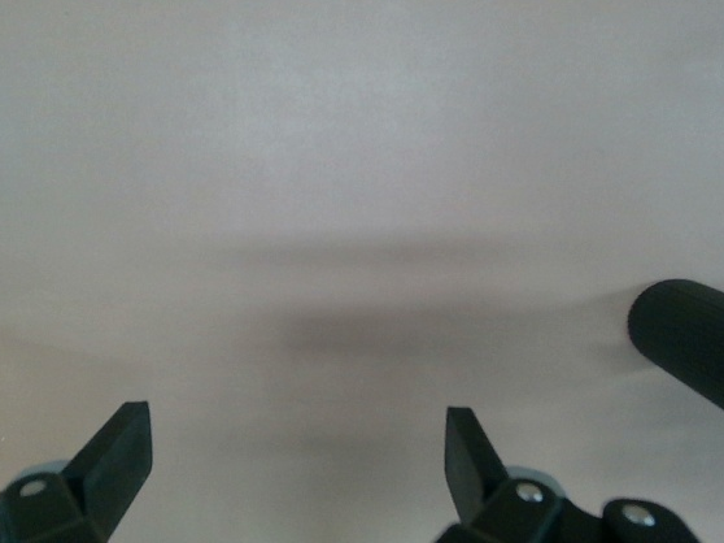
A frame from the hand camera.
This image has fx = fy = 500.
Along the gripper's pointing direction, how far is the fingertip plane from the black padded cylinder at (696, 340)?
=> The black padded cylinder at (696, 340): 25.6 centimetres.
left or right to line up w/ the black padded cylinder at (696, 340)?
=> The black padded cylinder at (696, 340)? right.
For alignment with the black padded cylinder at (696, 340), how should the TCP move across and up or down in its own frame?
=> Shift 32.4 centimetres to the right and 6.4 centimetres down.
